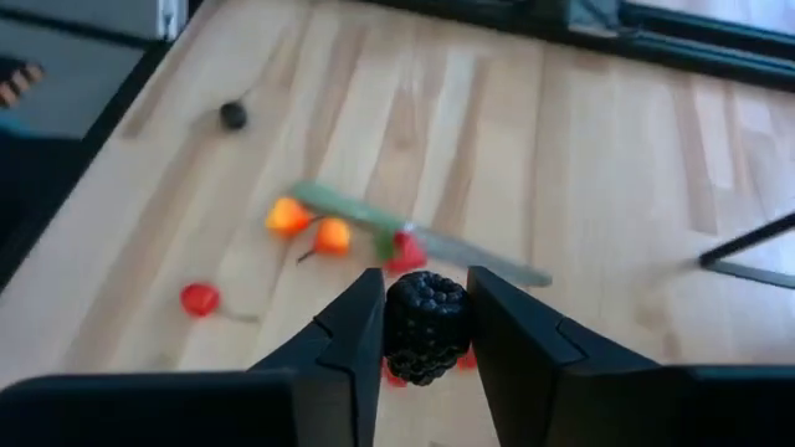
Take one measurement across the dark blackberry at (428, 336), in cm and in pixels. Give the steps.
True size ≈ 2.8 cm
Edge pixels: (428, 271), (428, 384)
Size in the image = 384 − 271 = 113 px
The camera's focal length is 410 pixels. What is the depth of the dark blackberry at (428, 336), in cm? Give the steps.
Distance from the camera = focal length × true size / size in the image = 410 × 2.8 / 113 = 10.2 cm
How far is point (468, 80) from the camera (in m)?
0.41
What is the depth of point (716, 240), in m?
0.34
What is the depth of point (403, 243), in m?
0.30
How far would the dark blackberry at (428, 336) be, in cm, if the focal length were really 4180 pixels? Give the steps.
Distance from the camera = focal length × true size / size in the image = 4180 × 2.8 / 113 = 103.6 cm
